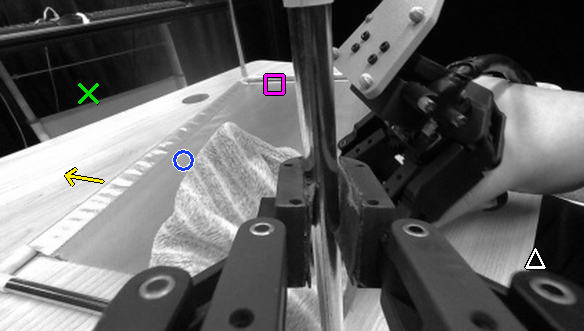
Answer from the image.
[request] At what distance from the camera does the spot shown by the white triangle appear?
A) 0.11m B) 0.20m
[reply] B)
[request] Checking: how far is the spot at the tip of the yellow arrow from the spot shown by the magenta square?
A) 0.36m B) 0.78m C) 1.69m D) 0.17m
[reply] A)
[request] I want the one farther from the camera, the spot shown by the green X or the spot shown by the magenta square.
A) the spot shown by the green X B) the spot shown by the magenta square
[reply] A)
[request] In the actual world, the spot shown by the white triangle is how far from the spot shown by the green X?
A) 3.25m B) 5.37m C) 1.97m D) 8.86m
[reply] C)
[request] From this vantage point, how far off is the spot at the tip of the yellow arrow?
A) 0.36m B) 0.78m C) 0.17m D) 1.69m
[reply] A)
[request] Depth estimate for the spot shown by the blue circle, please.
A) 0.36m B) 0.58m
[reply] A)
